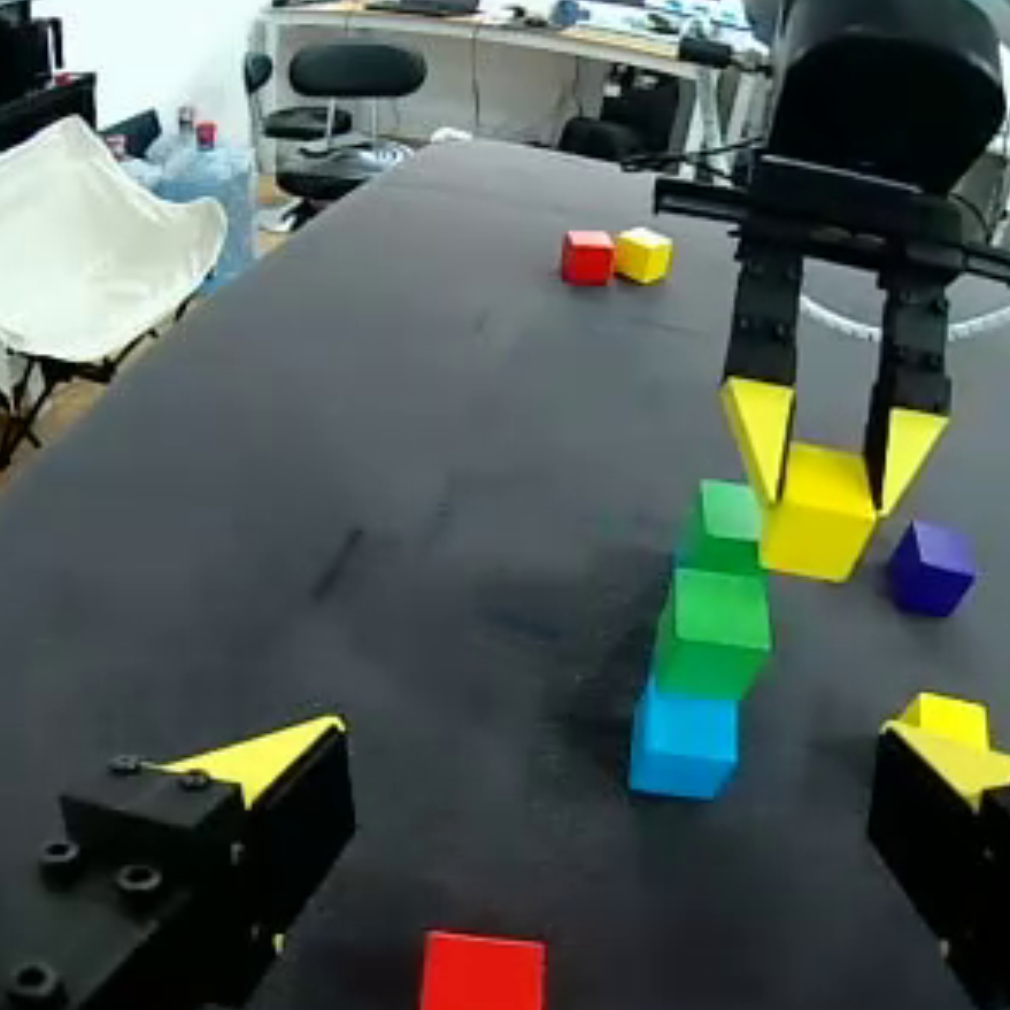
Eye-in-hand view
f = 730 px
If a sensor reports each object's distance from the lens in meters, which reading would be lower, the red cube at (480, 984) or the purple cube at (932, 563)?

the red cube

In the OpenGL convention, where the camera looks down the negative z axis, which object has a z value nearer to zero, the red cube at (480, 984) or the purple cube at (932, 563)?

the red cube

A tray lid slides in from the camera's right side. Which is hidden first: the red cube at (480, 984) or the yellow cube at (639, 253)?

the yellow cube

Were the yellow cube at (639, 253) swapped with the red cube at (480, 984), would the yellow cube at (639, 253) move toward the left side of the frame?

yes

Using column numbers that increase to the right, is the column of the purple cube at (932, 563) the bigger number compared with the green cube at (718, 639)?

yes

Using pixel coordinates with the origin at the top-left corner, does the green cube at (718, 639) have a larger x value than the purple cube at (932, 563)?

no

